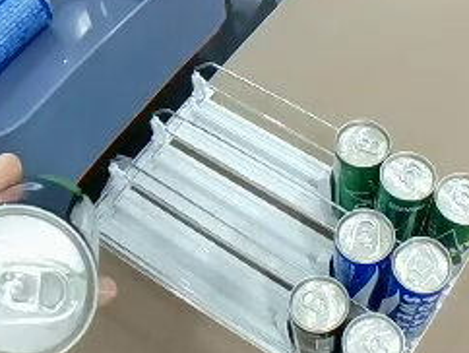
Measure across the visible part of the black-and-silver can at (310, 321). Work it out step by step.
Physical span ≈ 4.7 cm
Endpoints: (289, 321), (345, 321)
Span in the image = 345 - 289 = 56 px
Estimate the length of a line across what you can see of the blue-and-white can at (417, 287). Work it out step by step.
Physical span ≈ 4.7 cm
Endpoints: (389, 273), (440, 298)
Span in the image = √((440 - 389)² + (298 - 273)²) = 57 px
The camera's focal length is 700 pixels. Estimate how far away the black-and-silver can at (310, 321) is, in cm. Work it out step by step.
Distance = focal length × physical span / span in the image = 700 × 4.7 / 56 = 58.8 cm
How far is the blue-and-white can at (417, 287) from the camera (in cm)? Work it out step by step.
Distance = focal length × physical span / span in the image = 700 × 4.7 / 57 = 57.7 cm
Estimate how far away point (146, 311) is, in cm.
70.8
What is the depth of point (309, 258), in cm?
72.8
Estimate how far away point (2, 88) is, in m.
0.60
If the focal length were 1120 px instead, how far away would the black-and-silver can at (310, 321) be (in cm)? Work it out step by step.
Distance = focal length × physical span / span in the image = 1120 × 4.7 / 56 = 94.0 cm
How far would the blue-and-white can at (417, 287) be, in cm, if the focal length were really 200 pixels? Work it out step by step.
Distance = focal length × physical span / span in the image = 200 × 4.7 / 57 = 16.5 cm
